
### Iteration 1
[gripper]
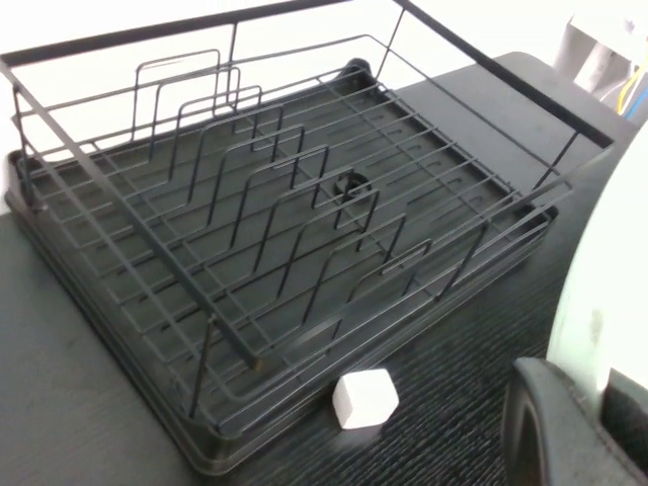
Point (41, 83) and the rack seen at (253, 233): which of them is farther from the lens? The rack seen at (253, 233).
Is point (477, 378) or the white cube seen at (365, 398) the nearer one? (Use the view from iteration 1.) The white cube seen at (365, 398).

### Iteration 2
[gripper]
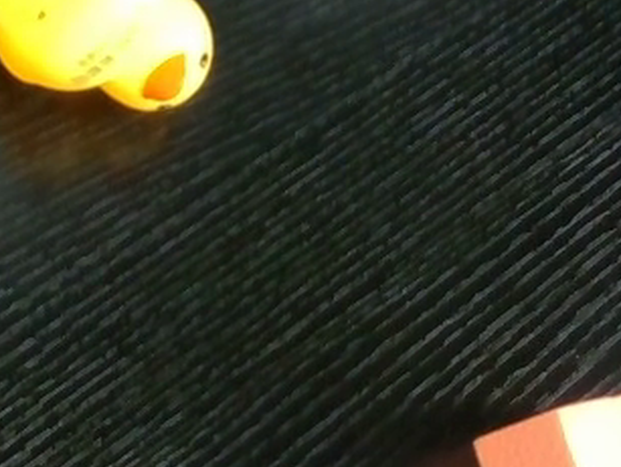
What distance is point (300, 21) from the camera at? 13.1 in.
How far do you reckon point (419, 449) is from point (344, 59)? 4.2 in.
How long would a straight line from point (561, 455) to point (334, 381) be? 2.2 in.
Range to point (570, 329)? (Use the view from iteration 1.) 4.8 in.
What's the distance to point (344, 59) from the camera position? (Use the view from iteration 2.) 13.1 in.

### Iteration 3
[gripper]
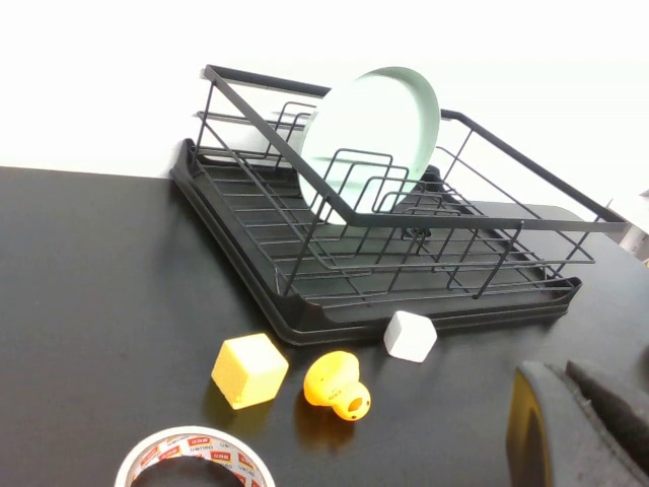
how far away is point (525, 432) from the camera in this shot 4.0 in.
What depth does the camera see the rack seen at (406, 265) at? 25.7 in.
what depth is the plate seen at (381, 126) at 29.7 in.

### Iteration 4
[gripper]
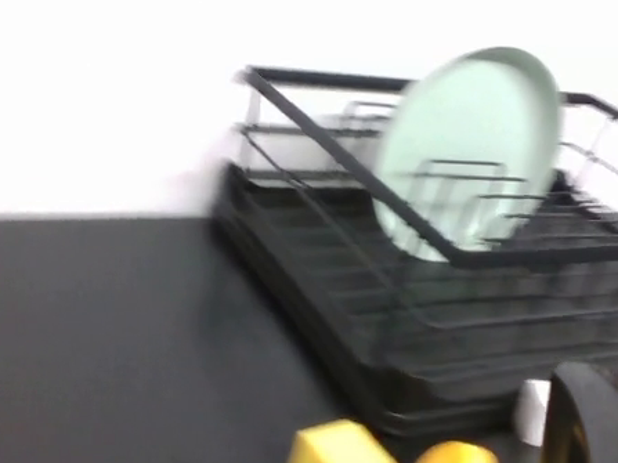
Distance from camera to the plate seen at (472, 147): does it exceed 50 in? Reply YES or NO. NO.
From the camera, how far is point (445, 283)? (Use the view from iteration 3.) 27.6 in.
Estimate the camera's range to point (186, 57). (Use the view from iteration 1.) 21.9 in.
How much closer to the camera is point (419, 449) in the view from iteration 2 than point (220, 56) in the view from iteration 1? 11.7 in.
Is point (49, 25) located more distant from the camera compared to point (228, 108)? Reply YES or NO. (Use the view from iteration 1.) NO.
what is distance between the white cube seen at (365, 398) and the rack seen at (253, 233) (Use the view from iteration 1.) 7.6 in.
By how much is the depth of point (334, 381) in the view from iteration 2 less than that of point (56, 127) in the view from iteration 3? 12.6 in.
